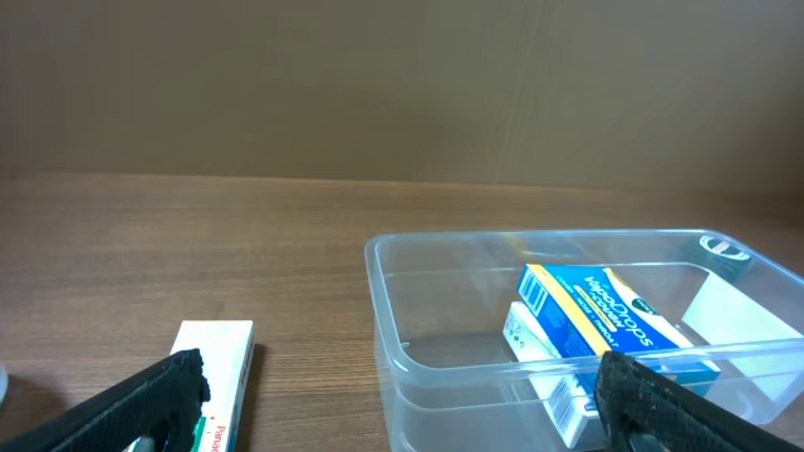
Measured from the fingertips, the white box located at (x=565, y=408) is 7.0 in away.
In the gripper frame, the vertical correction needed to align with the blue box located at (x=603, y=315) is 4.1 in down.
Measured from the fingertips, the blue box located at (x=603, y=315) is 9.0 in away.
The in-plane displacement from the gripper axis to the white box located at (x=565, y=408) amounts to 3.7 in to the right and 4.8 in down.
